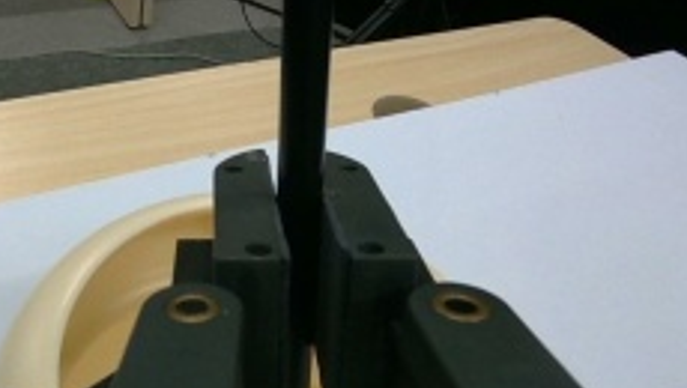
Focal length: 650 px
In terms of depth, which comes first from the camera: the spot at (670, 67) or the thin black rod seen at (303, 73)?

The thin black rod seen at (303, 73).

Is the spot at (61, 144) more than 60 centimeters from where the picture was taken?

No.

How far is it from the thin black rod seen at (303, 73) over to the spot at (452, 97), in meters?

0.363 meters.

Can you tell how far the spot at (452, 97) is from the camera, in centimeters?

44.3 centimeters.

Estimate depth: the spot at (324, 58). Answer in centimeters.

9.1 centimeters.

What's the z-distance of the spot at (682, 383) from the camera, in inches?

11.1 inches.

